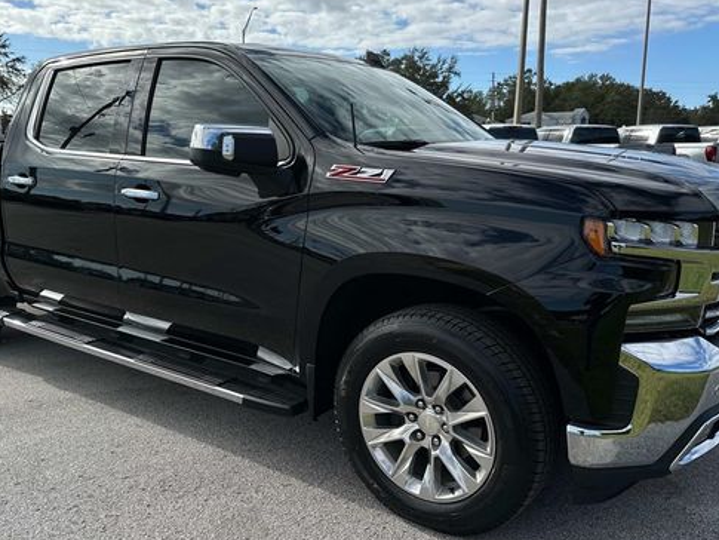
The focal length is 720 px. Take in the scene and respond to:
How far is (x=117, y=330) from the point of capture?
3.88 metres

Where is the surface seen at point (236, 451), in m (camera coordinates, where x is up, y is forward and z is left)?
(-0.88, 3.50, 0.60)

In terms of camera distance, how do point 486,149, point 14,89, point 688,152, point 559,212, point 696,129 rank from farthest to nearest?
1. point 14,89
2. point 696,129
3. point 688,152
4. point 486,149
5. point 559,212

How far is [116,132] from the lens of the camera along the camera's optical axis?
12.5 ft

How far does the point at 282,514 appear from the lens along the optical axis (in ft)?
9.63

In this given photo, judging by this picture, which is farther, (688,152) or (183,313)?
(688,152)

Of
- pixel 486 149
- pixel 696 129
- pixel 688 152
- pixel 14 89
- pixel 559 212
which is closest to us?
pixel 559 212

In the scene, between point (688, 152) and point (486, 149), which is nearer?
point (486, 149)

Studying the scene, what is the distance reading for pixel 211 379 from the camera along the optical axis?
3319 millimetres

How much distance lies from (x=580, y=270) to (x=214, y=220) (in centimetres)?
162

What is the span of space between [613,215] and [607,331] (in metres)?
0.38

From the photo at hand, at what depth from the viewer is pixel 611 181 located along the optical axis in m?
2.51

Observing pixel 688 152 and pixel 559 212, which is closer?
pixel 559 212

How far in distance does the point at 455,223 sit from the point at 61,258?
2.51 metres

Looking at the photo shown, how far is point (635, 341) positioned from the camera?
2433 millimetres

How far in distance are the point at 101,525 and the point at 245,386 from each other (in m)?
0.83

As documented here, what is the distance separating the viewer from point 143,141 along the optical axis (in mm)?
3655

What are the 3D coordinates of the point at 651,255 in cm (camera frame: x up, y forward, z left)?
(5, 241, -94)

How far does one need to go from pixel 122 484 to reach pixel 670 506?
2327 millimetres

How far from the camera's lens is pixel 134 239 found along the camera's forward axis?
3596mm

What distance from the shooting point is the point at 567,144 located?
3482mm

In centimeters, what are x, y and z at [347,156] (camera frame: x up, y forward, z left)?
(46, 296, 5)

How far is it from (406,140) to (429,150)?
316mm
